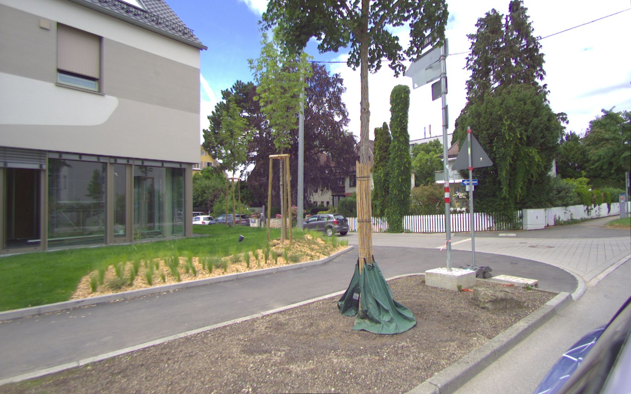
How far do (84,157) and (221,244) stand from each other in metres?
5.09

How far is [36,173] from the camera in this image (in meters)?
12.8

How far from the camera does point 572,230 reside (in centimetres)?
1632

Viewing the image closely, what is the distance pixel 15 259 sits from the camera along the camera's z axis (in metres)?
6.88

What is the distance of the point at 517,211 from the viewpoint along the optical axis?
59.9 ft

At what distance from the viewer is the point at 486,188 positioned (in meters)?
18.5

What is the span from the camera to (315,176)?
35.2 meters

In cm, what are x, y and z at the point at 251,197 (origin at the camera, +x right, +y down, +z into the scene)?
(-825, 58, 4512)

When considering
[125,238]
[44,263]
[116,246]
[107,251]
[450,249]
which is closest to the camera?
[44,263]

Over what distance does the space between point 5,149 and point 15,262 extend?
3588mm

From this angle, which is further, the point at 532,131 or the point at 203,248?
the point at 532,131

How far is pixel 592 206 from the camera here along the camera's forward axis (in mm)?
23053

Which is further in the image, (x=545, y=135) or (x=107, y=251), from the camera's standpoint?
(x=545, y=135)

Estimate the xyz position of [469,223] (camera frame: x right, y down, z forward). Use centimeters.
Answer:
(909, 166, 1881)

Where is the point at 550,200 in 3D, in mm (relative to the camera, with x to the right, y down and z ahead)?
(14295, 419, 19446)

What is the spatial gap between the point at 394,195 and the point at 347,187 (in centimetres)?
2436

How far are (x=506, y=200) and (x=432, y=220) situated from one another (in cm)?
405

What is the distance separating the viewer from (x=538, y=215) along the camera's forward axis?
18.2 m

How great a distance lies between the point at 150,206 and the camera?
14458 mm

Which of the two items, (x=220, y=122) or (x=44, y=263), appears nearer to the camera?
(x=44, y=263)

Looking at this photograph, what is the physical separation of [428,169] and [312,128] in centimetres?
3170

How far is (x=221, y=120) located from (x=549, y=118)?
17073 millimetres

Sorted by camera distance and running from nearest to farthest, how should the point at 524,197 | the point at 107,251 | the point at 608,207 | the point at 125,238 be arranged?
1. the point at 107,251
2. the point at 125,238
3. the point at 524,197
4. the point at 608,207
